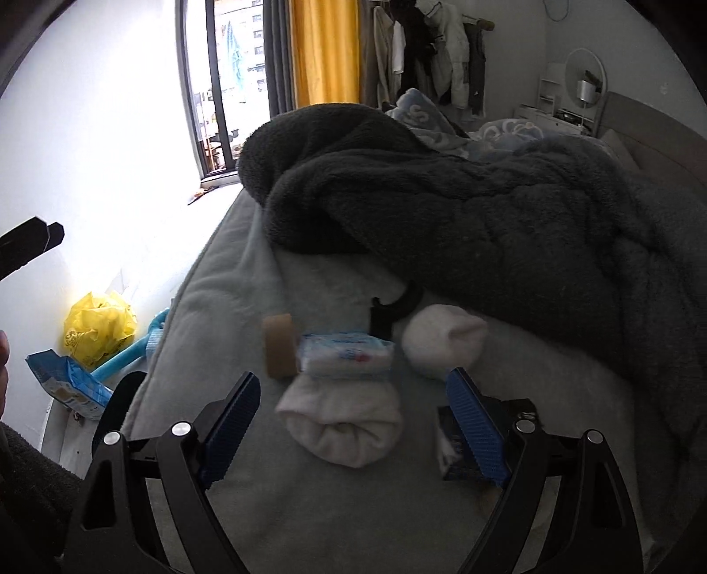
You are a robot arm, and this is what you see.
camera to the spot at pixel [228, 192] distance pls
A) 64 centimetres B) 174 centimetres C) 105 centimetres D) 286 centimetres
B
camera to the pale grey-green bed at [248, 508] distance pls
A) 6 centimetres B) 3 centimetres C) 1 centimetre D) 12 centimetres
D
camera to the spot at pixel [266, 420] distance pls
A) 79 centimetres B) 36 centimetres C) 17 centimetres
C
camera to the spot at pixel [519, 439] distance pls
A) 2 centimetres B) 3 centimetres C) 6 centimetres D) 1 centimetre
C
